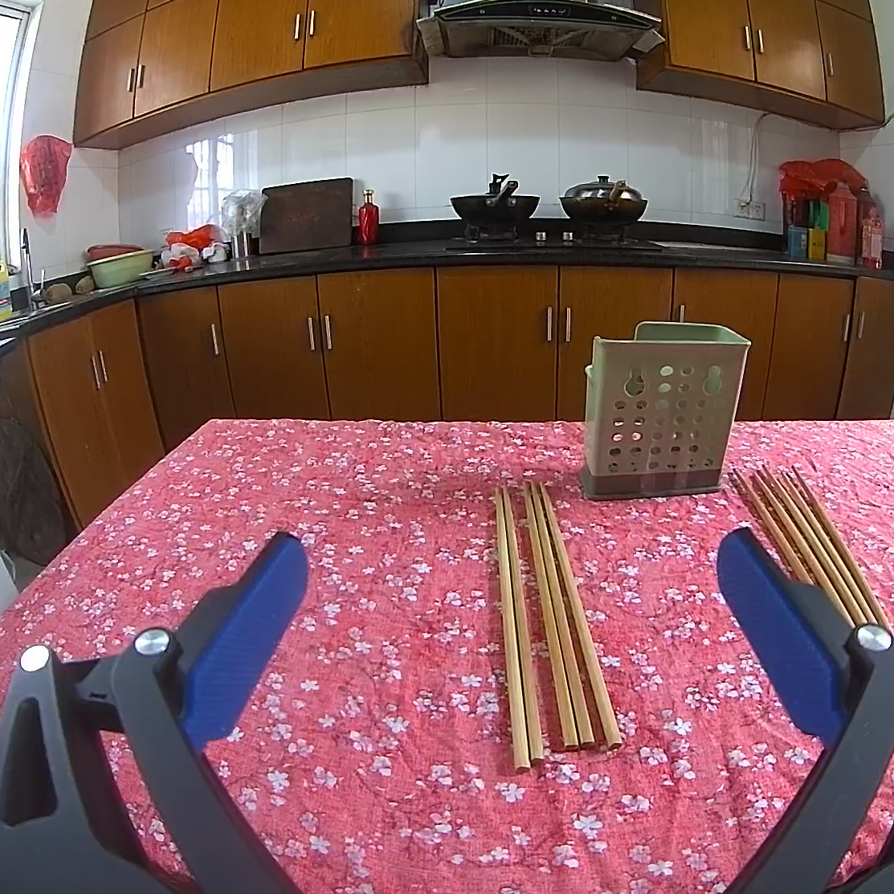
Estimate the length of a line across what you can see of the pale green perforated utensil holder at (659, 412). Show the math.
Real span ≈ 15.5 cm
Opposite edges: (659, 496), (671, 322)
Span in the image = sqrt((671 - 659)^2 + (496 - 322)^2) = 174 px
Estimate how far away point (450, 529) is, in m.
0.375
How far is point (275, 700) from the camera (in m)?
0.208
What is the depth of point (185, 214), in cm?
180.0
